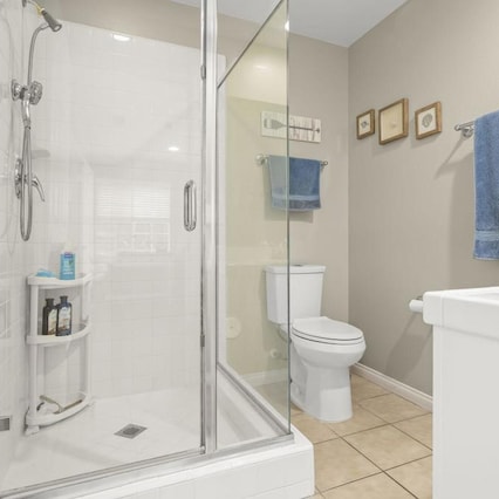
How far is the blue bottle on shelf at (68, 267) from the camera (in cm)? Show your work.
Opposite edges: (67, 251), (67, 280)
True size ≈ 14.6 cm
Size in pixels = 280 - 251 = 29 px
Focal length ≈ 380 px
Distance from the camera = focal length · true size / size in pixels = 380 · 14.6 / 29 = 191.3 cm
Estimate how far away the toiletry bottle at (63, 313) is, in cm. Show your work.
Opposite edges: (64, 295), (63, 336)
True size ≈ 20.3 cm
Size in pixels = √((64 - 63)² + (336 - 295)²) = 41 px
Distance from the camera = focal length · true size / size in pixels = 380 · 20.3 / 41 = 188.1 cm
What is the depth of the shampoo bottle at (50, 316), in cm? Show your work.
Opposite edges: (50, 298), (49, 335)
True size ≈ 17.8 cm
Size in pixels = √((50 - 49)² + (335 - 298)²) = 37 px
Distance from the camera = focal length · true size / size in pixels = 380 · 17.8 / 37 = 182.8 cm
